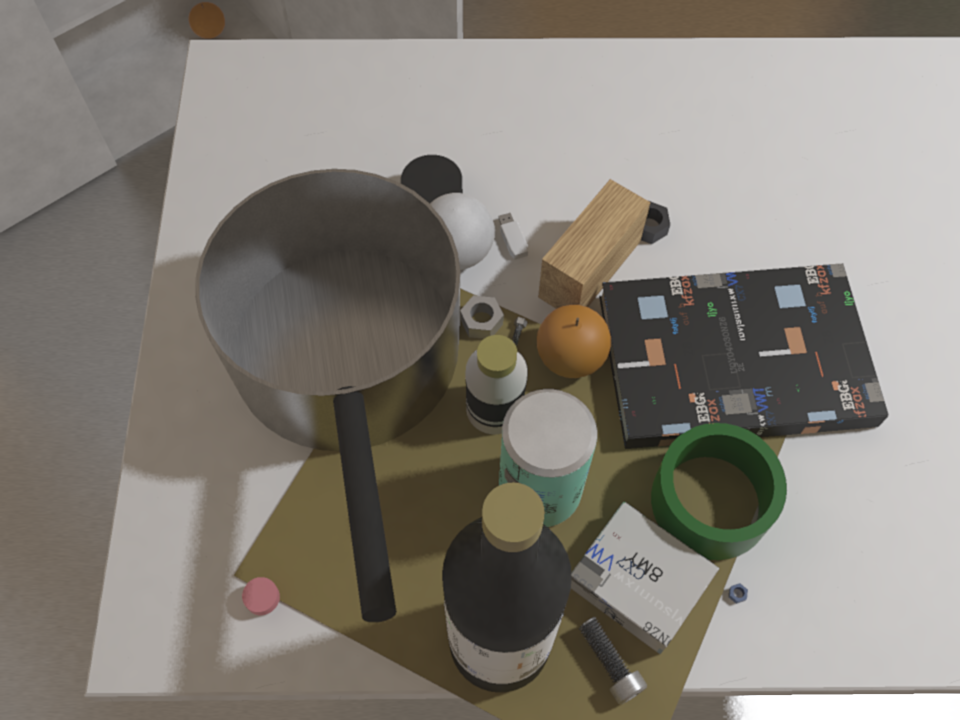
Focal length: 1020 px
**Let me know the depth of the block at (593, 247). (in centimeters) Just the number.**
84.8

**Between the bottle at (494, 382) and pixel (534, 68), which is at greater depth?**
pixel (534, 68)

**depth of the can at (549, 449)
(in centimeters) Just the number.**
70.1

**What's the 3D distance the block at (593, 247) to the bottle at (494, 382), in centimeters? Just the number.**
16.1

